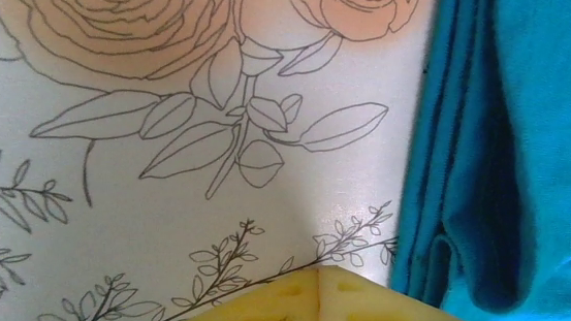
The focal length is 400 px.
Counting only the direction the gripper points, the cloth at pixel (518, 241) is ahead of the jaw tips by 0.011m.
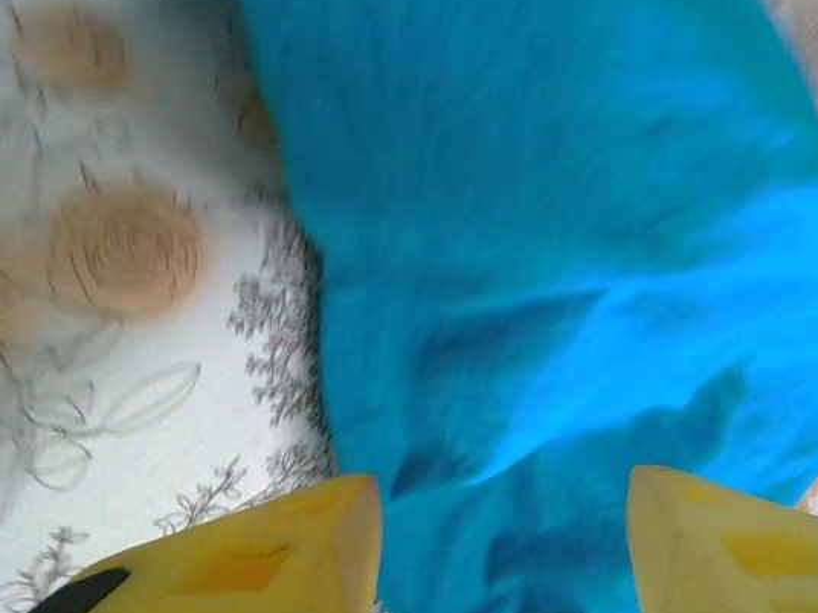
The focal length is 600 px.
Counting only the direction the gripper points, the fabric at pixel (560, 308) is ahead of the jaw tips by 0.058m.
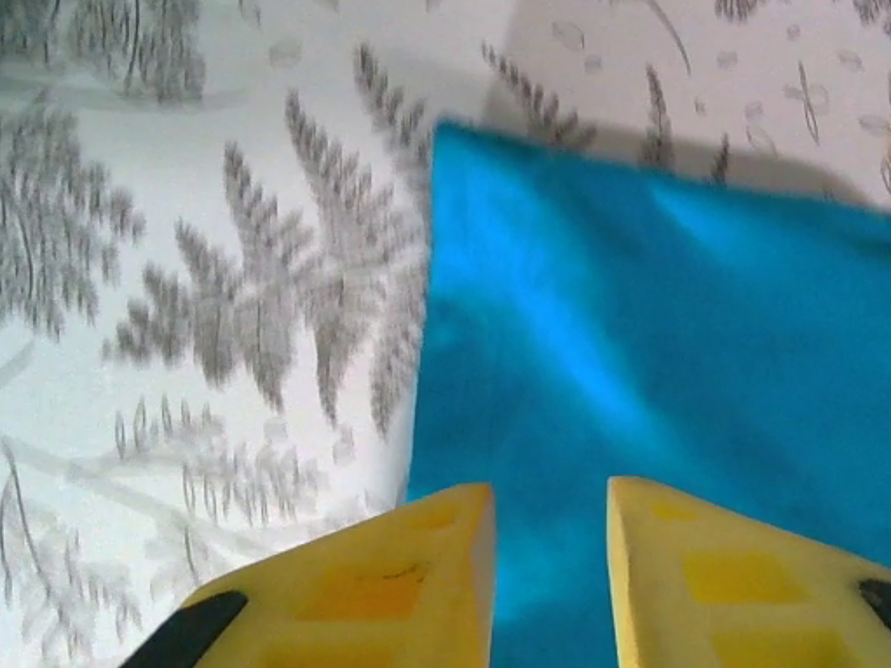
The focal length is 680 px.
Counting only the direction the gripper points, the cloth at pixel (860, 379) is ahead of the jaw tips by 0.090m.
